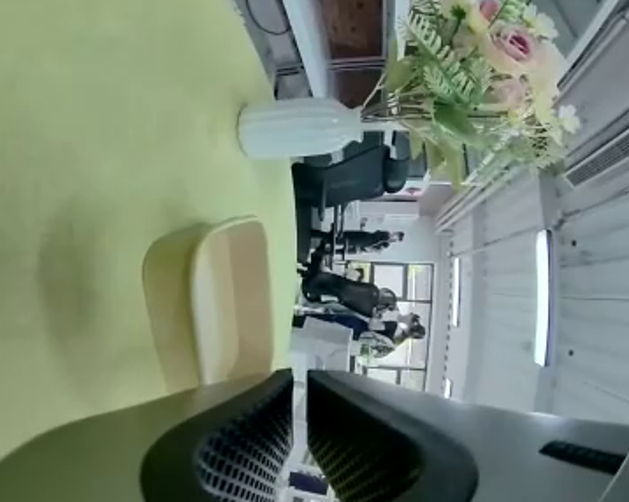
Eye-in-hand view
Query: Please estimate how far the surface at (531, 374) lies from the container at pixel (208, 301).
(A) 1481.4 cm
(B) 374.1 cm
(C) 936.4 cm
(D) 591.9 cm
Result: B
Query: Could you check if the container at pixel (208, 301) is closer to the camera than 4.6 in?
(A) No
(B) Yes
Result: A
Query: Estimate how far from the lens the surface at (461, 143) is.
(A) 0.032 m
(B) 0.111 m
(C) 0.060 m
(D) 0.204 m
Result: D
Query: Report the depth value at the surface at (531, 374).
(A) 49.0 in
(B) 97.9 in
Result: B
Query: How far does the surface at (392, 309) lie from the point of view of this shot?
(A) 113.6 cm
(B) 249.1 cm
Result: B
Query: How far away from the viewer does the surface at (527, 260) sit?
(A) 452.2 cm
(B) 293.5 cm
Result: B
